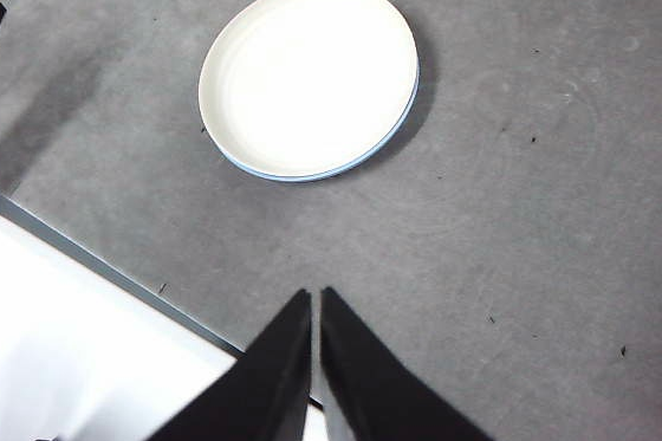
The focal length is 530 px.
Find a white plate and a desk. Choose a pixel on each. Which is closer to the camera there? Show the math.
White plate: at (306, 76), depth ~ 50.6 cm
Desk: at (517, 193), depth ~ 41.1 cm
Compare the depths: 41.1 < 50.6
Closer to the camera: desk
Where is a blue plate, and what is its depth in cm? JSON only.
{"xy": [398, 124], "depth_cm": 43.8}
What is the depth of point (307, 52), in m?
0.518
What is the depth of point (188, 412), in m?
0.075
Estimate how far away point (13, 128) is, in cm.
59.5
